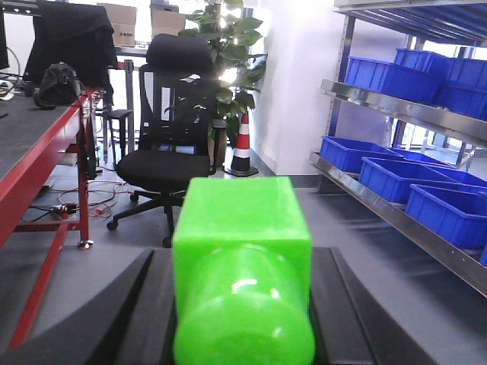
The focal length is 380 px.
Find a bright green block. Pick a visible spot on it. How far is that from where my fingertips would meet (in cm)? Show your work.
Where the fingertips would meet: at (234, 260), depth ≈ 12.0 cm
Bright green block: at (242, 220), depth ≈ 9.4 cm
Ahead = object depth − fingertip depth = 9.4 − 12.0 = -2.6 cm
Right of the fingertips ≈ 0.2 cm
Down from the fingertips ≈ -1.6 cm
Distance = √(ahead² + right² + down²) = √((-2.6)² + 0.2² + (-1.6)²) = 3.1 cm
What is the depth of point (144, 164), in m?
2.067
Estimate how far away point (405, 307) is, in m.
1.788
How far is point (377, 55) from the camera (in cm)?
269.2
